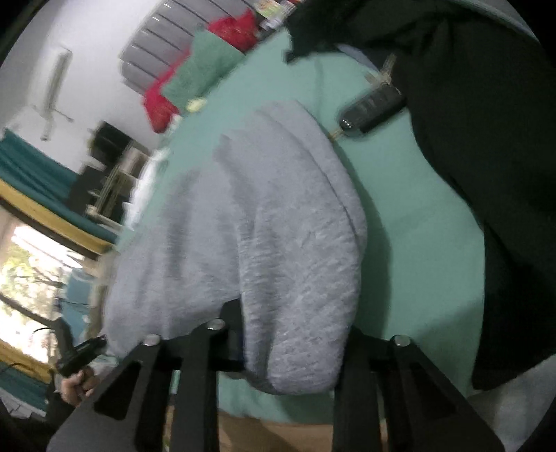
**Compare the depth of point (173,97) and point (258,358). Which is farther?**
point (173,97)

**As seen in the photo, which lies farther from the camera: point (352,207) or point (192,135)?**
point (192,135)

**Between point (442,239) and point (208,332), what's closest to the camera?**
point (208,332)

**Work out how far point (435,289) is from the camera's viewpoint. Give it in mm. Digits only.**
96

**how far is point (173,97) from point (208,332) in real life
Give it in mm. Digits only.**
1677

